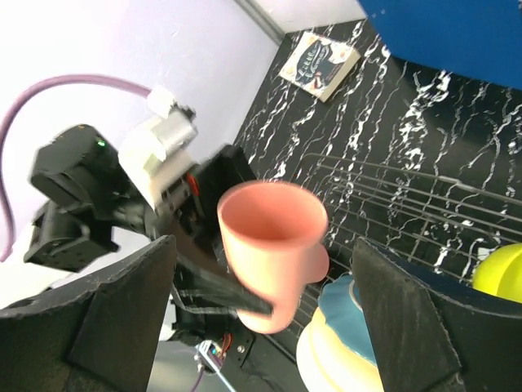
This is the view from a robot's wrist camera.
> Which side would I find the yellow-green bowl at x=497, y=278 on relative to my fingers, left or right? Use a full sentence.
In the photo, the yellow-green bowl at x=497, y=278 is found to the right of the gripper.
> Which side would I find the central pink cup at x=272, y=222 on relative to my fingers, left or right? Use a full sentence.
In the photo, the central pink cup at x=272, y=222 is found to the right of the gripper.
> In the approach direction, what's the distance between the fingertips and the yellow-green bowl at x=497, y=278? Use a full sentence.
The approach-axis offset between the TCP and the yellow-green bowl at x=497, y=278 is 6.2 cm.
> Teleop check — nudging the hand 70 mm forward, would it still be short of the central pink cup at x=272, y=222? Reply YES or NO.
YES
